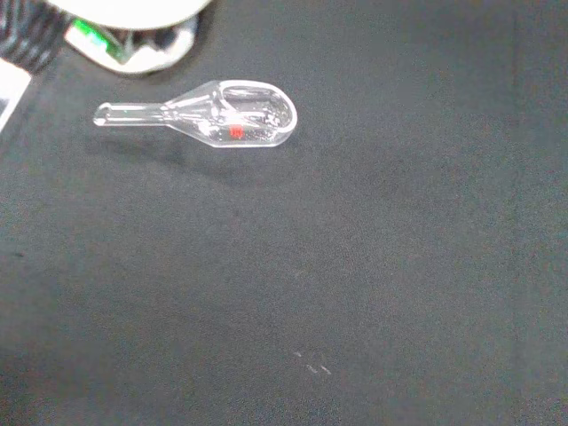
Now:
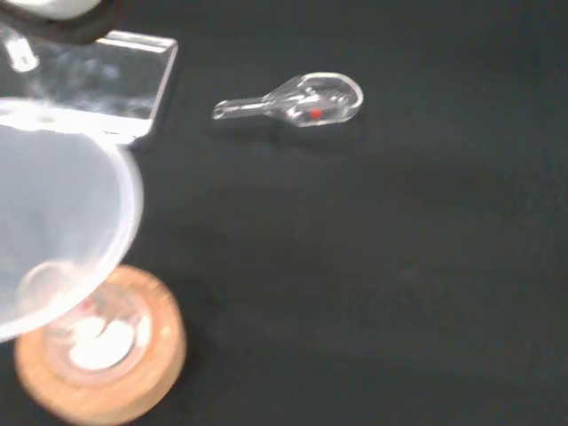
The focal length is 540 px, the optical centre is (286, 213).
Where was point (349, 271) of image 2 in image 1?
[248, 357]
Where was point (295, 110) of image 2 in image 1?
[209, 125]
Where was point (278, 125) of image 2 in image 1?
[185, 142]
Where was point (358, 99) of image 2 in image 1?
[292, 121]
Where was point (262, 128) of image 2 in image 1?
[161, 144]
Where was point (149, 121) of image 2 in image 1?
[3, 118]
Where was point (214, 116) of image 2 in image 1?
[96, 121]
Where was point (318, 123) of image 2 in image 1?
[237, 145]
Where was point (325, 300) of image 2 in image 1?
[209, 400]
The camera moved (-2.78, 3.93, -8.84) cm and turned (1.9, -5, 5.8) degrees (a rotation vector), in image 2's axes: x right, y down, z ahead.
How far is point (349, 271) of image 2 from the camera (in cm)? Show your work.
In image 1: (248, 357)
Lens distortion: small
Corrected for the turn = (248, 357) rotated by (-1.9, 5, -5.8) degrees = (311, 377)
Shift in y = 377 - 271 = 106 px
Pixels from centre = 377 - 213 = 164 px
Depth = (focal length * move down - pixels from centre * move ahead) / shift = (540 * 3.93 - 164 * (-8.84)) / 106 = (2122.2 - (-1449.76)) / 106 = 3571.96 / 106 = 33.7 cm
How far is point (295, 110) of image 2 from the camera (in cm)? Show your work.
In image 1: (209, 125)
Lens distortion: small
Corrected for the turn = (209, 125) rotated by (-1.9, 5, -5.8) degrees = (249, 150)
Shift in x = 249 - 295 = -46 px
Pixels from centre = 249 - 286 = -37 px
Depth = (focal length * move right - pixels from centre * move ahead) / shift = (540 * (-2.78) - (-37) * (-8.84)) / (-46) = (-1501.2 - 327.08) / (-46) = -1828.28 / (-46) = 39.7 cm
